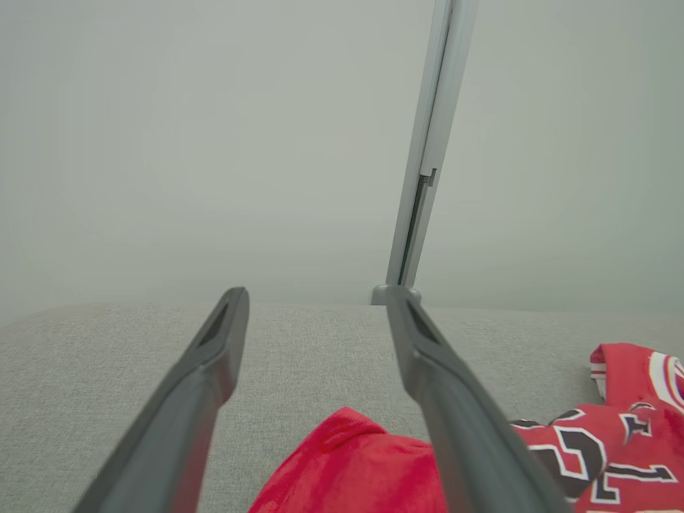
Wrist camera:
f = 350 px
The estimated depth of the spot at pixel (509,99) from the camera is 65.6 cm.
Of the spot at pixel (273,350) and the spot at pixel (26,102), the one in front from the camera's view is the spot at pixel (273,350).
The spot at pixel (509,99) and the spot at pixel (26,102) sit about 87.4 cm from each other.
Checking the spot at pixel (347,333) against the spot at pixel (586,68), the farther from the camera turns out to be the spot at pixel (586,68).
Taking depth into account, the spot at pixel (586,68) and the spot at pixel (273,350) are 73.2 cm apart.
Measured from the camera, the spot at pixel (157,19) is 56.2 cm away.
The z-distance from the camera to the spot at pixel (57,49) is 56.0 cm.
